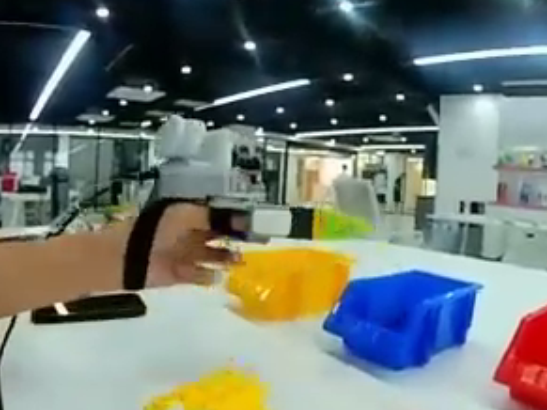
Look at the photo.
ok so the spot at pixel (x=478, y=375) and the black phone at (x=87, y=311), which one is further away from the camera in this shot The black phone at (x=87, y=311)
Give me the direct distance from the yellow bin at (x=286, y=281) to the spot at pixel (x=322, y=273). 0.06 m
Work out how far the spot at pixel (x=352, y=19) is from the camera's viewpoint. 3.56 m
